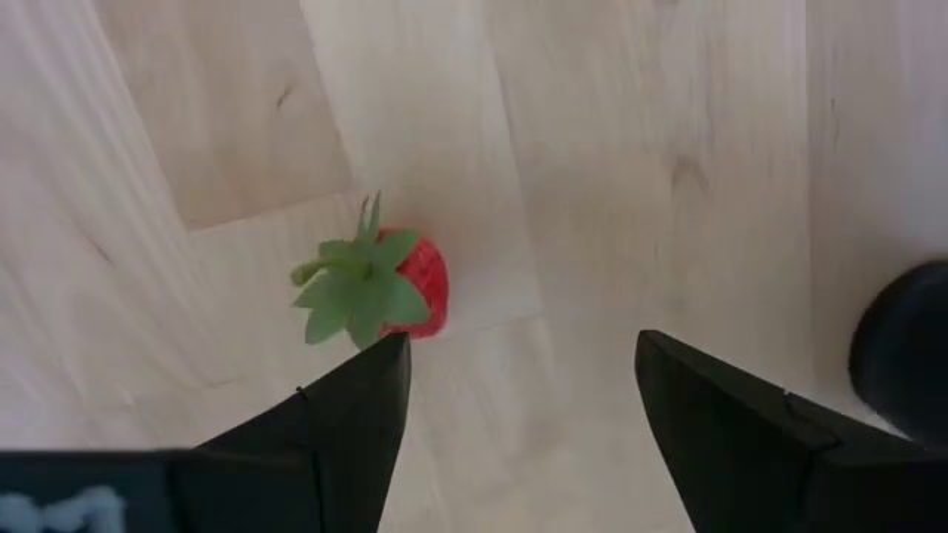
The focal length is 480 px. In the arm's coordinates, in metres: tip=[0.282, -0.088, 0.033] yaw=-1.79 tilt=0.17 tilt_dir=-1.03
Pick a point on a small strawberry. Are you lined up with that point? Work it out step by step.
Small strawberry: at (388, 289)
Where the gripper would land: (493, 296)
Error right in the image ≈ -0.030 m
Error up in the image ≈ 0.013 m
Image right, in the arm's axes = (cos(yaw), sin(yaw)) = (cos(-1.79), sin(-1.79)) = (-0.217, -0.976)
Image up, in the arm's axes = (-sin(yaw), cos(yaw)) = (0.976, -0.217)
Move = error right × image right + error up × image up = -0.030 × (-0.217, -0.976) + 0.013 × (0.976, -0.217) = (0.019, 0.026) m
Goal = tip + move = (0.282, -0.088) + (0.019, 0.026) = (0.301, -0.062) m
Length of the move = √(0.019² + 0.026²) = 0.032 m
Lined up (within 0.02 m)? 0.032 ≥ 0.02, so no
